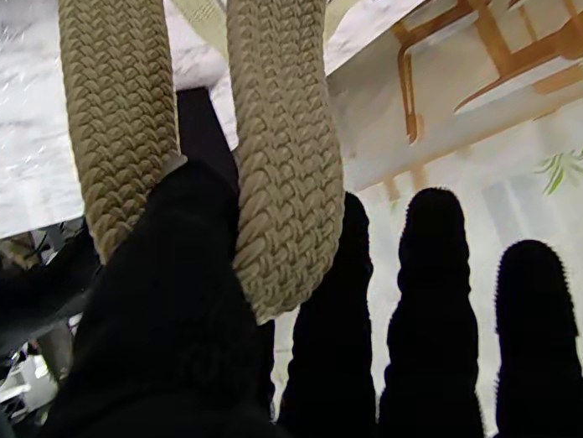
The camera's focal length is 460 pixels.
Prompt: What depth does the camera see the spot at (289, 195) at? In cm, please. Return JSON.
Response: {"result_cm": 9.2}

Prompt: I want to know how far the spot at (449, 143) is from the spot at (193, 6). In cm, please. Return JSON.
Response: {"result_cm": 45.6}

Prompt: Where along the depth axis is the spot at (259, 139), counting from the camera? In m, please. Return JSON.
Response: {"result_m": 0.092}

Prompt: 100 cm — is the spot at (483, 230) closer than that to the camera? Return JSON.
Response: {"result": true}

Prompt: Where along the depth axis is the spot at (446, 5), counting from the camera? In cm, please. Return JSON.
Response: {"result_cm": 65.9}

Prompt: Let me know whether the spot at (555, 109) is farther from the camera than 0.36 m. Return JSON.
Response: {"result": true}

